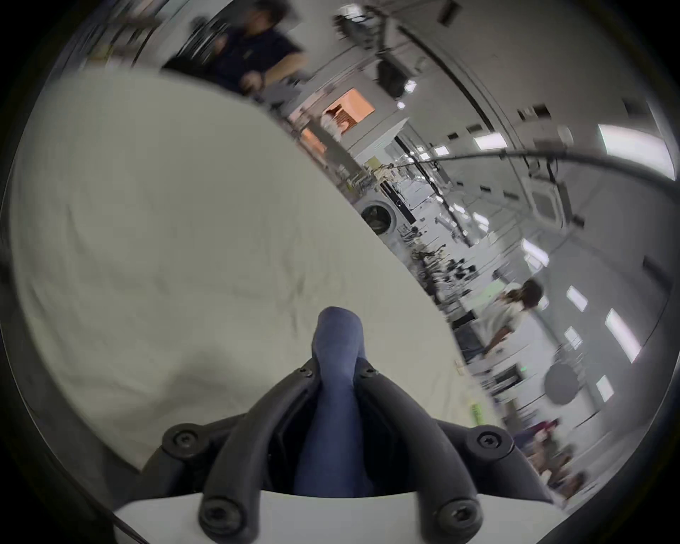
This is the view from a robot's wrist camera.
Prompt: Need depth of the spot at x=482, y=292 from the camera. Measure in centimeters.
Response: 509 cm

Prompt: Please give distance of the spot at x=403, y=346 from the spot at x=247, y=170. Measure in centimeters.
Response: 60 cm

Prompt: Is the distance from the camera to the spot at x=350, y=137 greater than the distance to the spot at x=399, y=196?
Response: Yes

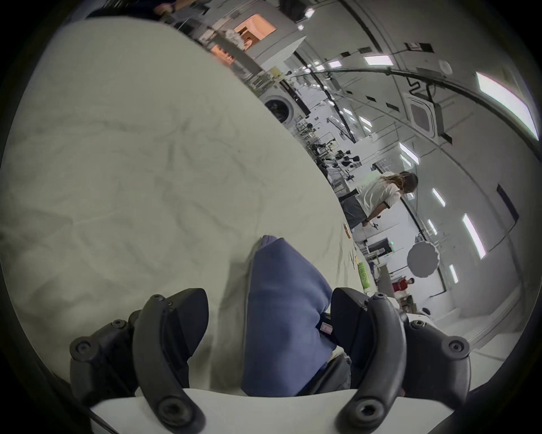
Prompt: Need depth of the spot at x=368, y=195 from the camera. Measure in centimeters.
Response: 141 cm

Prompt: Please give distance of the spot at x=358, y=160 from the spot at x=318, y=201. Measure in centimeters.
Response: 509 cm

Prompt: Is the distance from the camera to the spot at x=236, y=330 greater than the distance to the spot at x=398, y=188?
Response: No

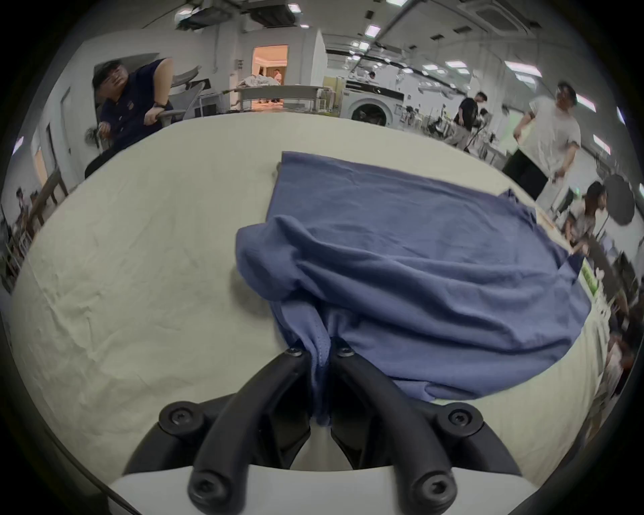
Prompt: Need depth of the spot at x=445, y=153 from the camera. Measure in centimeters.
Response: 54 cm

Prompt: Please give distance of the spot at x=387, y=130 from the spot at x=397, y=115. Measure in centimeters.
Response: 132 cm

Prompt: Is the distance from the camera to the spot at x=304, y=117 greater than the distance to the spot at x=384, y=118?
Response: No

